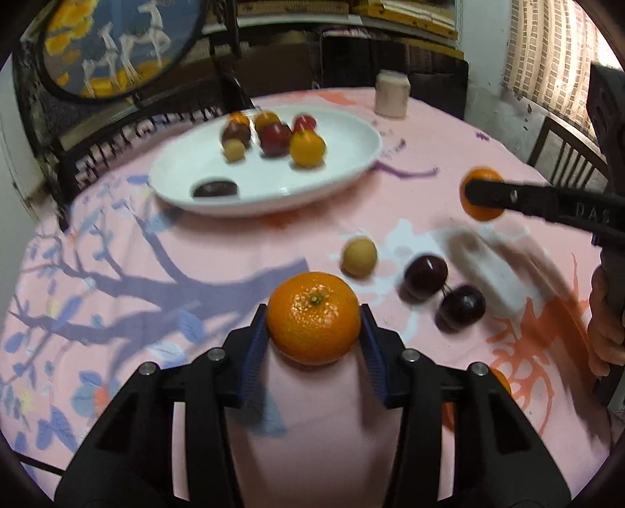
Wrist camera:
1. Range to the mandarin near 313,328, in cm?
The depth is 9cm.
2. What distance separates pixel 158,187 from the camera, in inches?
7in.
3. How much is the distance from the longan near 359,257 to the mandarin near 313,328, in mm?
That's roughly 65mm.
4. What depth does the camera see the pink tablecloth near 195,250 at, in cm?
Estimated at 17cm.
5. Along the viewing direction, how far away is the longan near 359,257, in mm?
Depth: 146mm.
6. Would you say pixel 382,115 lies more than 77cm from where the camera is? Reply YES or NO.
NO
